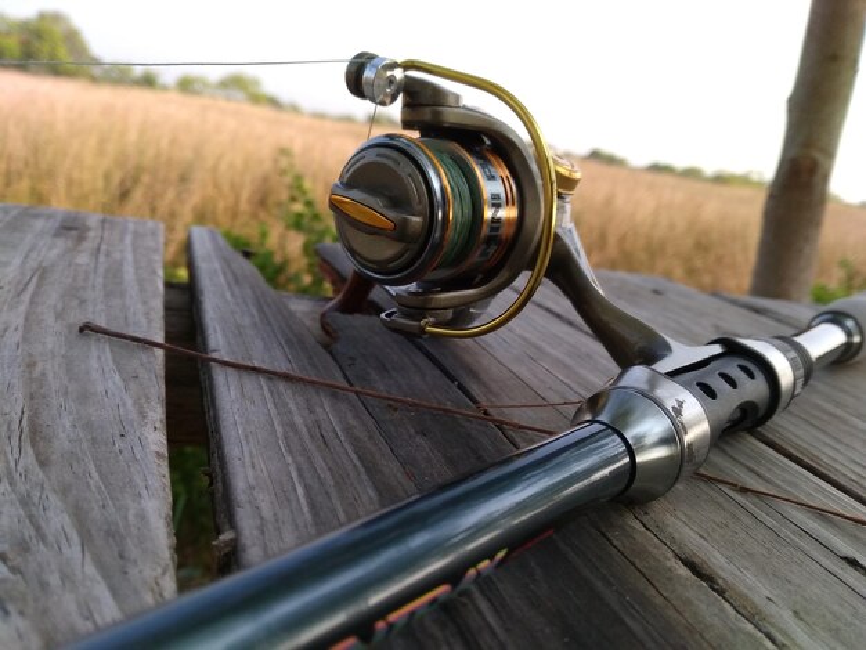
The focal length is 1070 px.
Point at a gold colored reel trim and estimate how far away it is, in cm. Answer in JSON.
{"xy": [544, 187], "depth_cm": 29.5}
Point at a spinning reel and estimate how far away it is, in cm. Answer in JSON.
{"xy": [465, 213], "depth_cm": 28.2}
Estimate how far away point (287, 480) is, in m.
0.250
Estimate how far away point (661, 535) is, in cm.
25.6
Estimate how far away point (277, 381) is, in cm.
29.5
